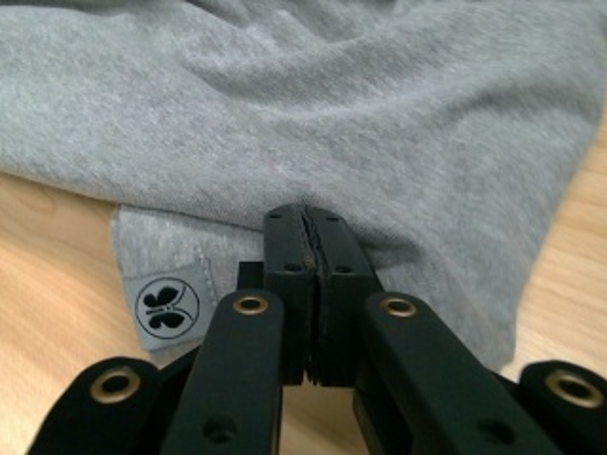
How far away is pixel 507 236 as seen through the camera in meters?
0.126

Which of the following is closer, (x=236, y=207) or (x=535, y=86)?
(x=236, y=207)

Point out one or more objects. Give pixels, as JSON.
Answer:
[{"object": "butterfly logo", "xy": [167, 308]}]

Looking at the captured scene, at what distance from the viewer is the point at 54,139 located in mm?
140

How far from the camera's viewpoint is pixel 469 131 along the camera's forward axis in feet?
0.496

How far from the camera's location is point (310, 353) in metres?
0.085

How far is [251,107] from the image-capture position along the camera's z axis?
0.161 metres

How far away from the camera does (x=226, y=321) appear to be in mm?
67

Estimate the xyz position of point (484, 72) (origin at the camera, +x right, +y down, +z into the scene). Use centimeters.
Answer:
(6.9, -5.9, 16.3)

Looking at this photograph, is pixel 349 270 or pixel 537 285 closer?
pixel 349 270

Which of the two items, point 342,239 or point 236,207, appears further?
point 236,207

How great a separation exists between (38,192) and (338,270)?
13.6 centimetres

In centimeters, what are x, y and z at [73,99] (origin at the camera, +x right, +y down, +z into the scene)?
(-9.1, -5.0, 15.4)

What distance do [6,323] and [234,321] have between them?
110 millimetres

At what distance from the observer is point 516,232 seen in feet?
0.426

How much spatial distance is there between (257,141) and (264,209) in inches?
1.25

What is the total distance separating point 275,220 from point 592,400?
6.7 cm

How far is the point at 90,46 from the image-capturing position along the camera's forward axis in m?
0.165
